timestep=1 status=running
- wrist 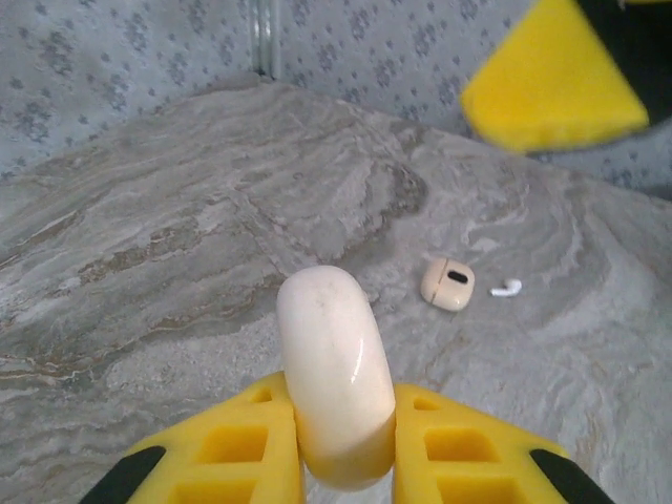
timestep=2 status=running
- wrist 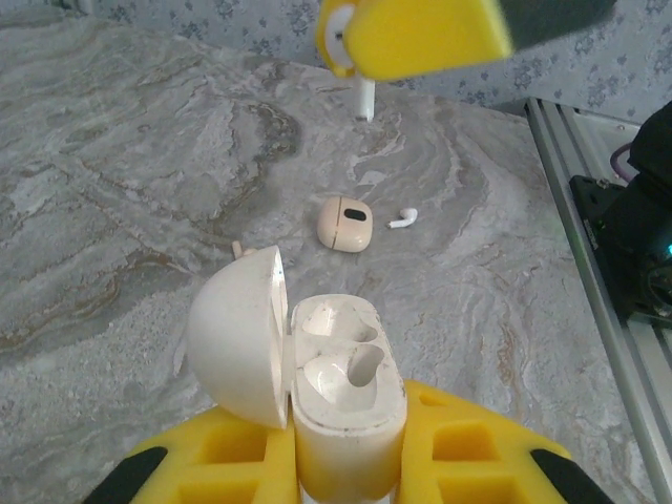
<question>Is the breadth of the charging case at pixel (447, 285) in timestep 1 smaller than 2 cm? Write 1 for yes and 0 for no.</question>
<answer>0</answer>
